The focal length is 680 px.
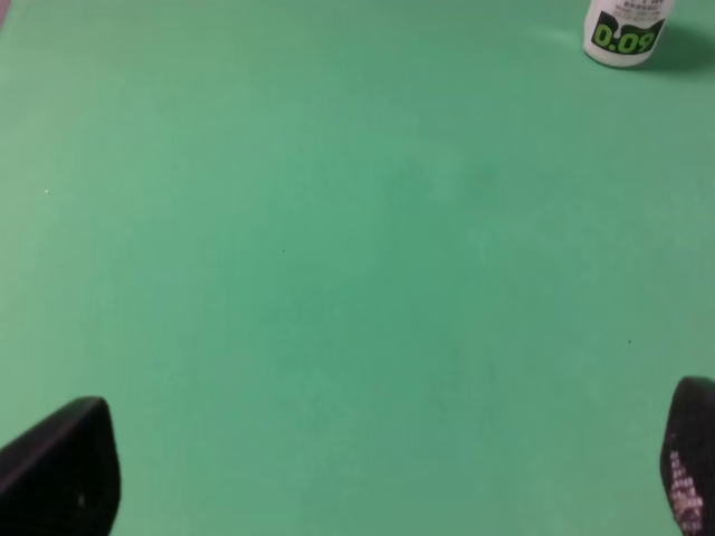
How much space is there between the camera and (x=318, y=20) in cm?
50.1

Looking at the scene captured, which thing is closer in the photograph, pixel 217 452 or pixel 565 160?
pixel 217 452

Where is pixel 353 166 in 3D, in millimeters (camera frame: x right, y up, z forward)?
(-2, 57, 397)

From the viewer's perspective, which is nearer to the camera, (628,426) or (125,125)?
(628,426)

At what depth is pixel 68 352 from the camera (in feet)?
1.055

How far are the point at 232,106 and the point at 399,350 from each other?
8.33 inches

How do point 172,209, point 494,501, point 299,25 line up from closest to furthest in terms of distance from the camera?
point 494,501, point 172,209, point 299,25

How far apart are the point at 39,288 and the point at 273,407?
14.2 cm

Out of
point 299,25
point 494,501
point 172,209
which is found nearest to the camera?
point 494,501

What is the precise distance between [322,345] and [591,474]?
127 millimetres

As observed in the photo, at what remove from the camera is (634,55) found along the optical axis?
17.62 inches

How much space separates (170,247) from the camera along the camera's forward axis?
1.186 ft

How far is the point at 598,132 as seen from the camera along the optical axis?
1.345 ft

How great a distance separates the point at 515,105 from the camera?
429 mm

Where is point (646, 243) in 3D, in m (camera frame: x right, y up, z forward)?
(0.149, 0.010, 0.352)

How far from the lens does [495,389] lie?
0.301 m

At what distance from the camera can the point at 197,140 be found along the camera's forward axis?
418 mm

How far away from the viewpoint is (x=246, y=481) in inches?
10.95

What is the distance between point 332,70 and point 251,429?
0.862 ft

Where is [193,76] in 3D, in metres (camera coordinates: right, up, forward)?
(-0.110, 0.126, 0.461)

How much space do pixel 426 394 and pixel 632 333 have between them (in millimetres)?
102

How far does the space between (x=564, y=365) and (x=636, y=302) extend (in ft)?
0.175

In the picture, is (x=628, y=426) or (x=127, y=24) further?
(x=127, y=24)
